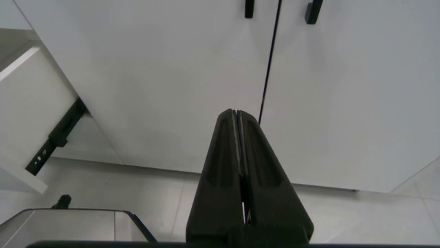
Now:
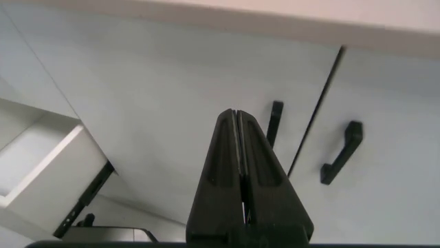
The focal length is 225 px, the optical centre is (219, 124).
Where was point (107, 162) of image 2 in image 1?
[77, 98]
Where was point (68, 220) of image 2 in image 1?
[39, 158]
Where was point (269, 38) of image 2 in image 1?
out of view
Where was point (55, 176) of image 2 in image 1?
[12, 100]
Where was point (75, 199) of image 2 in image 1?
[44, 136]
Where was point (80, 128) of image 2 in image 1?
[37, 49]
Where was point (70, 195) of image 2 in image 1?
[36, 129]
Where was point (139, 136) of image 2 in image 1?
[107, 36]
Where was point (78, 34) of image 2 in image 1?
out of view
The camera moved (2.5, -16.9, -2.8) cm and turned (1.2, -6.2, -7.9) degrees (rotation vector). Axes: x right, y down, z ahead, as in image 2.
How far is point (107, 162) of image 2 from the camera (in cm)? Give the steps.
Match in image 1: (77, 98)
Lens distortion: small
Corrected for the turn = (77, 98) rotated by (-1.2, 6.2, 7.9) degrees = (113, 88)
Disparity in y = 88 - 162 = -74 px
Pixels from centre = 88 - 124 = -36 px
Depth = (focal length * move down - pixels from centre * move ahead) / disparity = (225 * (-16.9) - (-36) * (-2.8)) / (-74) = (-3802.5 - 100.8) / (-74) = -3903.3 / (-74) = 52.7 cm
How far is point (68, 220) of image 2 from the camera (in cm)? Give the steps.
Match in image 1: (39, 158)
Lens distortion: small
Corrected for the turn = (39, 158) rotated by (-1.2, 6.2, 7.9) degrees = (73, 138)
Disparity in y = 138 - 220 = -82 px
Pixels from centre = 138 - 124 = 14 px
Depth = (focal length * move down - pixels from centre * move ahead) / disparity = (225 * (-16.9) - 14 * (-2.8)) / (-82) = (-3802.5 - (-39.2)) / (-82) = -3763.3 / (-82) = 45.9 cm
